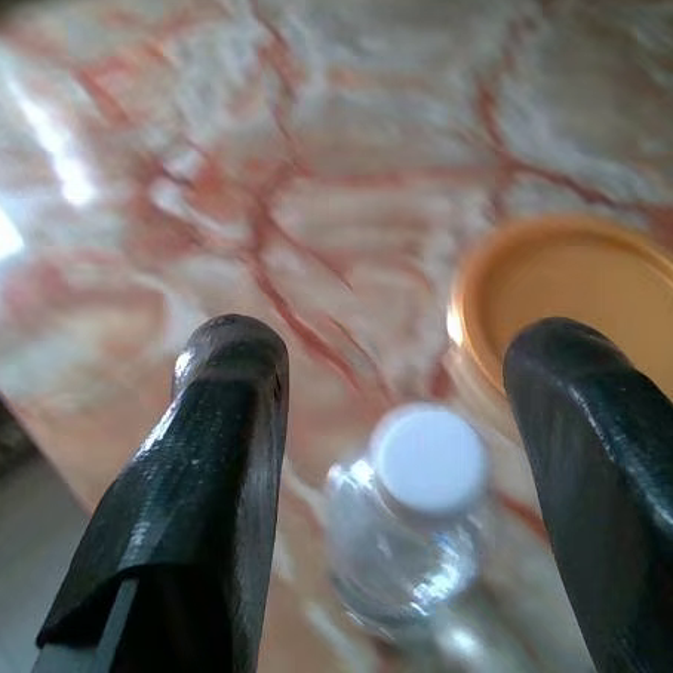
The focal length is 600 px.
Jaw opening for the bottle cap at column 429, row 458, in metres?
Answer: 0.027 m
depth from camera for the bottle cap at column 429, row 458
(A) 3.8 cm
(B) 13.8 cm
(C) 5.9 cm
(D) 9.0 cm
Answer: (B) 13.8 cm
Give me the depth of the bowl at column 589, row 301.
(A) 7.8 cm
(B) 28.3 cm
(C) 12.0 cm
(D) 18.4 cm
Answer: (B) 28.3 cm
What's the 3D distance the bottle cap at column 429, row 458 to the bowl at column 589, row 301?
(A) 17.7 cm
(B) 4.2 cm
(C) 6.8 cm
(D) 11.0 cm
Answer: (A) 17.7 cm
